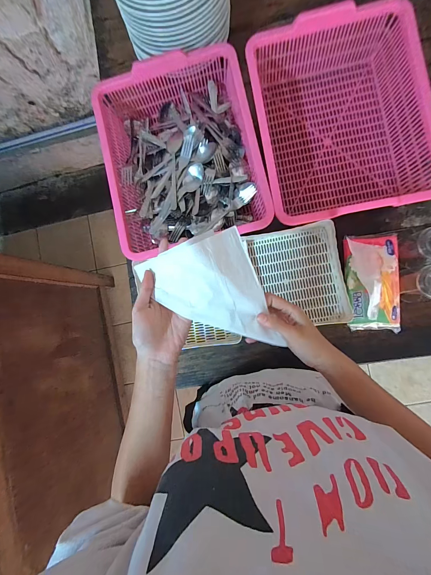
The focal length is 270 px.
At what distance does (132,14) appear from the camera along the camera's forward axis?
576 mm

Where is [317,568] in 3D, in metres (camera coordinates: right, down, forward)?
(0.062, 0.171, 0.165)

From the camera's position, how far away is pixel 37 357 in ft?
2.702

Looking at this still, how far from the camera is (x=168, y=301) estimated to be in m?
0.336

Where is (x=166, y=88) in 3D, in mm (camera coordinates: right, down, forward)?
(-111, -448, 623)

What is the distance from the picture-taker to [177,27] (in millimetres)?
599

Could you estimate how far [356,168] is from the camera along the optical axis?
60.6 centimetres

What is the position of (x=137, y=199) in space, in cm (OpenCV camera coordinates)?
(-17.9, -20.1, 62.8)

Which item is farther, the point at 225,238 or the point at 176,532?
the point at 225,238

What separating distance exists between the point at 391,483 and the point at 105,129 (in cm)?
71.8

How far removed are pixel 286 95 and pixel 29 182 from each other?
153.2cm

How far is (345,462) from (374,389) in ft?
0.509

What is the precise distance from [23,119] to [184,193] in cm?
124.0

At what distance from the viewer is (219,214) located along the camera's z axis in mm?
599

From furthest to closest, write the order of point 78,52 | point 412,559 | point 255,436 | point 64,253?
point 64,253
point 78,52
point 255,436
point 412,559

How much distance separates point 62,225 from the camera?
1.511 m

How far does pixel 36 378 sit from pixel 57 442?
20.1 cm

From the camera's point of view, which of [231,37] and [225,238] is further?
[231,37]

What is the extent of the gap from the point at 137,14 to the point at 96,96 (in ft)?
0.606

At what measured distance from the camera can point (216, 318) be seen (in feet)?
1.102

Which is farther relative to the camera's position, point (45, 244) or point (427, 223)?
point (45, 244)

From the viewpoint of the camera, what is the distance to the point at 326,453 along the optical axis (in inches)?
9.36

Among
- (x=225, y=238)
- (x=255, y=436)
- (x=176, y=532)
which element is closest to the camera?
(x=176, y=532)
